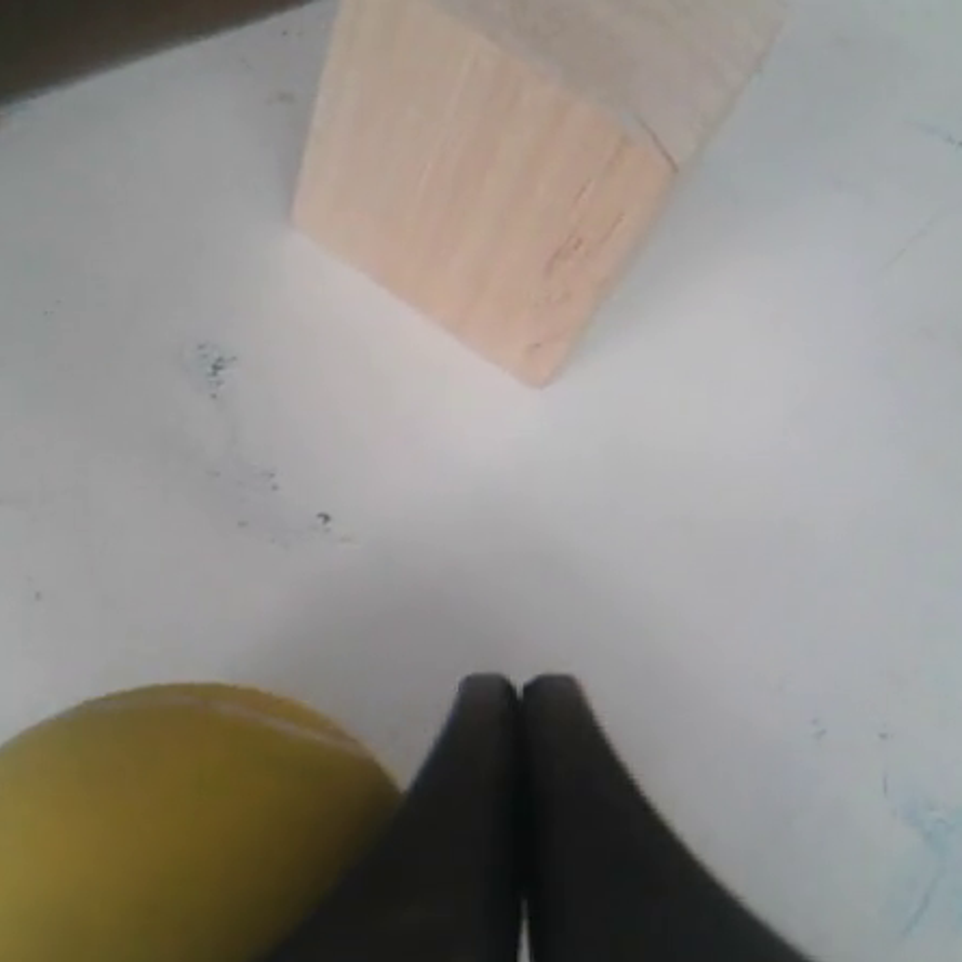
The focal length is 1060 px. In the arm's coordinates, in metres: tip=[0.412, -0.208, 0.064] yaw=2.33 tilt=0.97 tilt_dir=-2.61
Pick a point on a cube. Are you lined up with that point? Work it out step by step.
Cube: pixel (506, 176)
Spot straight below the gripper: (419, 845)
Error right in the picture ≈ 0.001 m
Error up in the picture ≈ 0.100 m
Picture right, in the arm's axes = (cos(yaw), sin(yaw)) = (cos(2.33), sin(2.33)) = (-0.688, 0.725)
Picture up, in the arm's axes = (-sin(yaw), cos(yaw)) = (-0.725, -0.688)
Move = error right * picture right + error up * picture up = 0.001 * (-0.688, 0.725) + 0.100 * (-0.725, -0.688) = (-0.073, -0.068) m
Target = tip + move = (0.412, -0.208) + (-0.073, -0.068) = (0.339, -0.276) m
Length of the move = sqrt((-0.073)^2 + (-0.068)^2) = 0.100 m
Lined up (within 0.02 m)? 0.100 >= 0.02, so no
